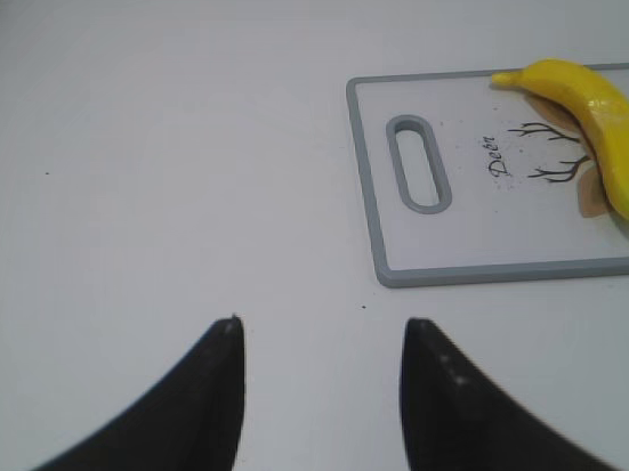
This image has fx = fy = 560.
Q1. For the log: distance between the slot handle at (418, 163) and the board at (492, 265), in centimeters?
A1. Approx. 10.9 cm.

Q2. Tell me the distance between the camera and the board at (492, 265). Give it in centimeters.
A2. Approx. 39.8 cm.

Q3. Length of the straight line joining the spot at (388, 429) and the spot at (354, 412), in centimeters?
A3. Approx. 2.2 cm.

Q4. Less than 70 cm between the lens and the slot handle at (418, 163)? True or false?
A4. True.

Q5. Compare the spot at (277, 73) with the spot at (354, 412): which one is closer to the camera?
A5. The spot at (354, 412).

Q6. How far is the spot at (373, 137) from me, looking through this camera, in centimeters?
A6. Approx. 47.8 cm.

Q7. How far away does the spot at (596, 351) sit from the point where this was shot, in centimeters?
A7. Approx. 36.4 cm.

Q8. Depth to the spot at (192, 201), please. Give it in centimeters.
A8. Approx. 44.3 cm.

